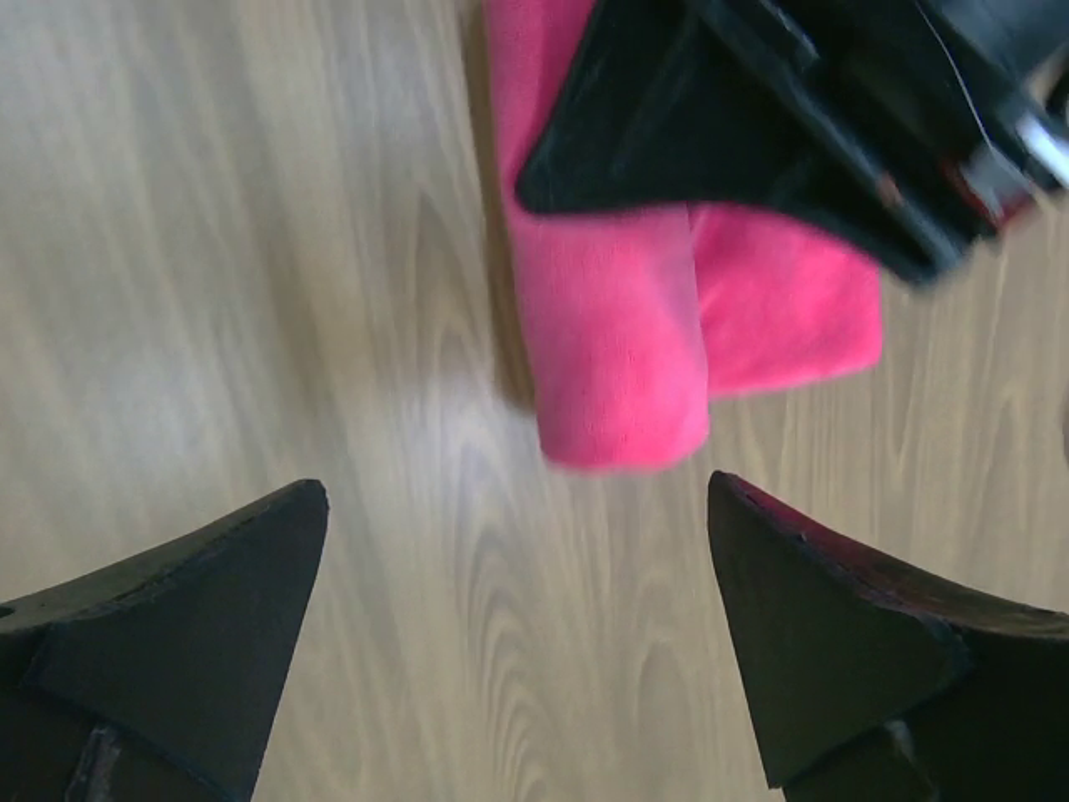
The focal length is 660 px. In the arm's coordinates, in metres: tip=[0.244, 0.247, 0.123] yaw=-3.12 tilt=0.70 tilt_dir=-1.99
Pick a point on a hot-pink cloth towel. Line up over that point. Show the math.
Hot-pink cloth towel: at (658, 313)
Spot straight below the gripper: (431, 398)
Error right in the picture ≈ 0.059 m
Error up in the picture ≈ 0.033 m
Picture right, in the arm's axes = (cos(yaw), sin(yaw)) = (cos(-3.12), sin(-3.12)) = (-1.000, -0.022)
Picture up, in the arm's axes = (-sin(yaw), cos(yaw)) = (0.022, -1.000)
Move = error right * picture right + error up * picture up = 0.059 * (-1.000, -0.022) + 0.033 * (0.022, -1.000) = (-0.058, -0.034) m
Target = tip + move = (0.244, 0.247) + (-0.058, -0.034) = (0.186, 0.213) m
Length of the move = sqrt((-0.058)^2 + (-0.034)^2) = 0.067 m
Lined up to begin with (within 0.02 m)? 0.067 >= 0.02, so no
